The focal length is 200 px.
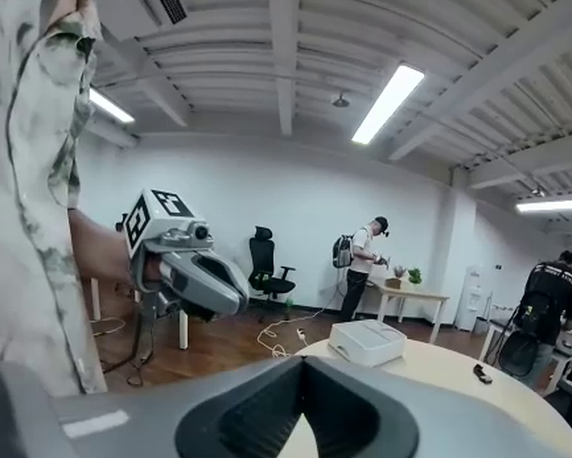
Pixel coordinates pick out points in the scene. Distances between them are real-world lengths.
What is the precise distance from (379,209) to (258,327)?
2.52 m

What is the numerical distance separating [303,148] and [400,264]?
245.9 cm

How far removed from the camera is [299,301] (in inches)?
117.57

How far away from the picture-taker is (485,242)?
9.333ft

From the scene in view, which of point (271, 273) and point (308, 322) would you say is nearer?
point (308, 322)

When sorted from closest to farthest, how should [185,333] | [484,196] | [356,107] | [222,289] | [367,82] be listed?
[222,289] → [185,333] → [367,82] → [356,107] → [484,196]

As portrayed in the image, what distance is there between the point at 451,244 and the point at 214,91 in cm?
427.9

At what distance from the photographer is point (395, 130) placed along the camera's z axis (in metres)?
2.60

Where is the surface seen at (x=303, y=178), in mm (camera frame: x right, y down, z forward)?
(256, -773, 3057)

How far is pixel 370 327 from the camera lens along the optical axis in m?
0.67

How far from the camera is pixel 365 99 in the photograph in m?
2.20

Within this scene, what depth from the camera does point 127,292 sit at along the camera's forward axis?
2498 millimetres

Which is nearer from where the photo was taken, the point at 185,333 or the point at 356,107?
the point at 185,333

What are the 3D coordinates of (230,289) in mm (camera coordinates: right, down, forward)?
(-55, 58, 187)

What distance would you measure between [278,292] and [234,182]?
70.38 inches

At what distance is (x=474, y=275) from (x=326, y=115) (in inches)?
142.93

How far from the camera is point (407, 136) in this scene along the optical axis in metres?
2.35

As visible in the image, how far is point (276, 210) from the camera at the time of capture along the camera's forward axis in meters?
3.06

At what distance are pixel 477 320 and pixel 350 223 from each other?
3.07 meters

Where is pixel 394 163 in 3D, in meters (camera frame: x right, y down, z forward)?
(1.726, -1.122, 2.961)

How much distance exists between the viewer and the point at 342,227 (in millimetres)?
3017

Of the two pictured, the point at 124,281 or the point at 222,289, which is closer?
the point at 222,289

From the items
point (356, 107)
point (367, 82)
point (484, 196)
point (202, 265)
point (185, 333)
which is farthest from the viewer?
point (484, 196)
